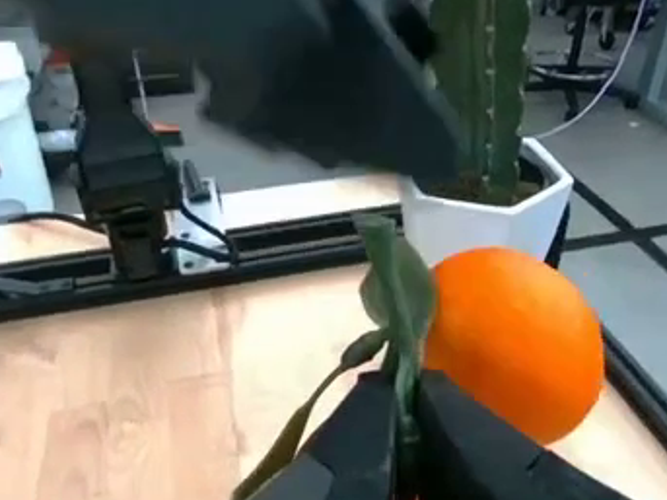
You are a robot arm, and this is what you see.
the orange @ (502,347) or the surface at (545,497) farther away ... orange @ (502,347)
the surface at (277,368) z distance from camera (cm) ... 52.3
deeper object, the surface at (644,218) vs the surface at (197,481) ... surface at (644,218)
distance between the orange @ (502,347) and the surface at (277,368) (cm) ... 42.2
the surface at (644,218) distance from the surface at (623,111) (cm) ... 101.8
measured depth of the surface at (372,98) (cm) ... 12.2
the surface at (621,388) depth (cm) ... 49.0
camera range to the surface at (623,111) (cm) ... 309.0
